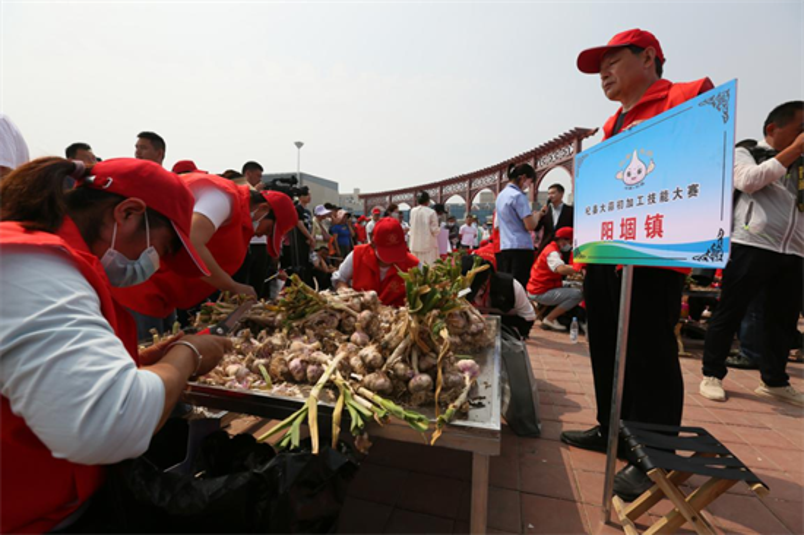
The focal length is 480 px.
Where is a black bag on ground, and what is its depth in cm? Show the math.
Pixel: (519, 388)
Edge pixels: (505, 326), (526, 436)
Size in pixels = √((526 - 505)² + (436 - 326)²) = 112 px
Physical size ≈ 44.1 cm
Depth = focal length · physical size / size in pixels = 480 · 44.1 / 112 = 189.0 cm
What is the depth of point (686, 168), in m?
1.16
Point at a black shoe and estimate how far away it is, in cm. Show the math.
Pixel: (594, 442)
Edge pixels: (562, 433), (626, 449)
Size in pixels = √((626 - 562)² + (449 - 433)²) = 66 px
Physical size ≈ 25.0 cm
Depth = focal length · physical size / size in pixels = 480 · 25.0 / 66 = 181.8 cm
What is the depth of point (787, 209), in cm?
209.0
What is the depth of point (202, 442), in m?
1.17
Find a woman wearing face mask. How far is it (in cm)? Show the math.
Pixel: (215, 244)
Edge pixels: (139, 334), (278, 192)
Size in pixels = √((278 - 139)² + (334 - 192)²) = 199 px
Physical size ≈ 71.5 cm
Depth = focal length · physical size / size in pixels = 480 · 71.5 / 199 = 172.5 cm
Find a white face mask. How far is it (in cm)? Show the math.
Pixel: (130, 268)
Edge pixels: (108, 277), (154, 249)
Size in pixels = √((154 - 108)² + (277 - 249)²) = 54 px
Physical size ≈ 11.5 cm
Depth = focal length · physical size / size in pixels = 480 · 11.5 / 54 = 102.2 cm
